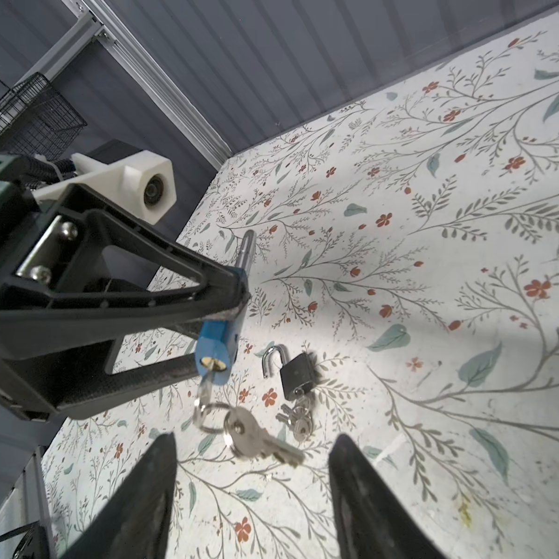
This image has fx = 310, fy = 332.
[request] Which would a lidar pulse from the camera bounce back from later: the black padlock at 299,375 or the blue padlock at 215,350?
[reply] the black padlock
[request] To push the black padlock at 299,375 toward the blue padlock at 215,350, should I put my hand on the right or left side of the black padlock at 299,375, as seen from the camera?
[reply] right
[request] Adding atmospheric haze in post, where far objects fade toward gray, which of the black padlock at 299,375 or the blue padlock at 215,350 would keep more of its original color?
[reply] the blue padlock
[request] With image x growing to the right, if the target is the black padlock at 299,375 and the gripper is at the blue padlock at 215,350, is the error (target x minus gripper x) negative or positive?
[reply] positive
